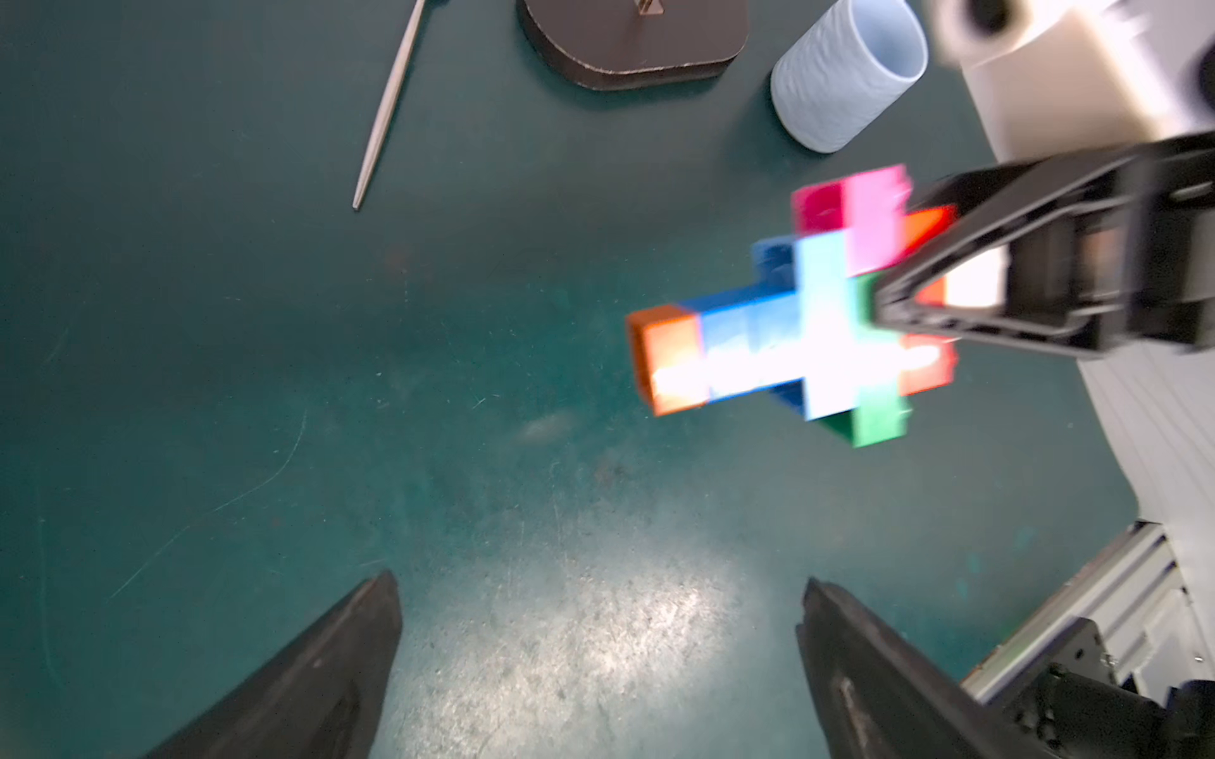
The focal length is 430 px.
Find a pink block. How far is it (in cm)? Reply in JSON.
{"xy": [875, 191], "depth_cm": 13.4}
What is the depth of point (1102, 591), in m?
0.439
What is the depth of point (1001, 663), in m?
0.374
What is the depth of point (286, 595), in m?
0.218
